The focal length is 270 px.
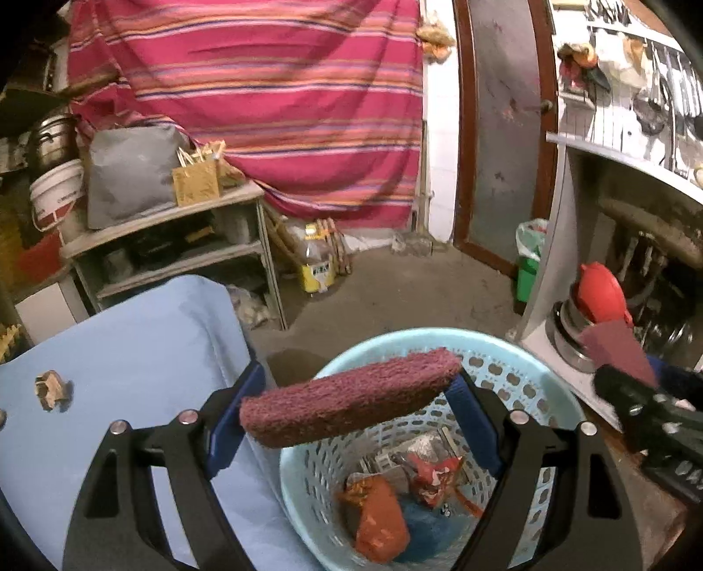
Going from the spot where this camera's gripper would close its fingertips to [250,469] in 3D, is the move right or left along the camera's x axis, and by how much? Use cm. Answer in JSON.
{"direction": "left", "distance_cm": 7.8}

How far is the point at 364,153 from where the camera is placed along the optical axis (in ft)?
4.21

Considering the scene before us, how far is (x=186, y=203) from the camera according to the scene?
727 millimetres

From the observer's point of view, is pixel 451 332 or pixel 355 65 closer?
pixel 451 332

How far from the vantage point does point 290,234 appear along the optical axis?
124.5 centimetres

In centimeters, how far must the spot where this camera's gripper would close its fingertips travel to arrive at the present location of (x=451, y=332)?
16.9

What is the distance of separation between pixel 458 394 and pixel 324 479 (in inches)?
7.56

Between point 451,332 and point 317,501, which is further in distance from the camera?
point 451,332

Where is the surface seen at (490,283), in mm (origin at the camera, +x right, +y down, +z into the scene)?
(747, -24, 1323)

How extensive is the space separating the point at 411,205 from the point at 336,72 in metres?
0.92

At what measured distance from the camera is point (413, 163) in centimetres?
145.3

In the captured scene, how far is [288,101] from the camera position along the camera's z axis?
99.3 cm

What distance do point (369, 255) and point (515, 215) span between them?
88.8 cm

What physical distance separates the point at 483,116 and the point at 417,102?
0.38 metres

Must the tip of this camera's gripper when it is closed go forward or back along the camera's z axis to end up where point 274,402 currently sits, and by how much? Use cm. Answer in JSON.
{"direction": "back", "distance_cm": 5.0}

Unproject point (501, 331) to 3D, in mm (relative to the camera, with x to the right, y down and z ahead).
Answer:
(631, 180, 1004)

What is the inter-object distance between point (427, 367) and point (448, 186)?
67.23 inches

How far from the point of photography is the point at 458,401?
3.50 inches

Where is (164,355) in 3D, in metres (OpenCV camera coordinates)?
(-0.227, 0.082, 0.262)

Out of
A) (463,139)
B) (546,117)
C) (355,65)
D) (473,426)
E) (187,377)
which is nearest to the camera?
(473,426)

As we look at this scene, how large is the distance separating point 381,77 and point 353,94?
7.81 inches

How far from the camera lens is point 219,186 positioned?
0.77 metres

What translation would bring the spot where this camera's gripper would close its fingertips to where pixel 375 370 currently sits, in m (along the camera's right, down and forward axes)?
(0.009, -0.006, -0.037)

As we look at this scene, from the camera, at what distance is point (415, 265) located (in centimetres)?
150.3

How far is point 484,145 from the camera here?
1.22 m

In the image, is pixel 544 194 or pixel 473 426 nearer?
pixel 473 426

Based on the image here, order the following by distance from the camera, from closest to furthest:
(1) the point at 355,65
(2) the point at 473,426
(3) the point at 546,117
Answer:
(2) the point at 473,426, (3) the point at 546,117, (1) the point at 355,65
